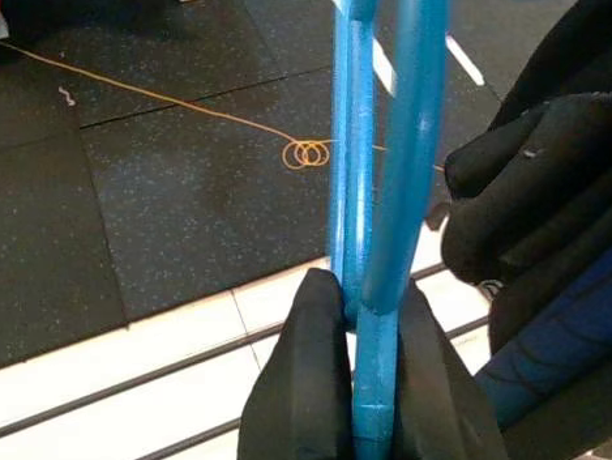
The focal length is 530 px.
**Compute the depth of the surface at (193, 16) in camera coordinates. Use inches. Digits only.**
46.7

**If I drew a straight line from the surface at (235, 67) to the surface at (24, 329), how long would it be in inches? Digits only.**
25.3

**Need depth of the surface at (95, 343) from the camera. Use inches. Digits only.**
32.5

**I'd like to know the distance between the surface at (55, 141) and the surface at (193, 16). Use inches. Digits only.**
17.0

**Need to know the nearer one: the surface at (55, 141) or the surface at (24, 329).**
surface at (24, 329)

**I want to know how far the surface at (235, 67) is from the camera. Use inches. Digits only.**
43.7

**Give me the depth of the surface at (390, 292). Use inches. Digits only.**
2.7

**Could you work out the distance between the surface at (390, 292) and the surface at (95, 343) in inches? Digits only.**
33.3

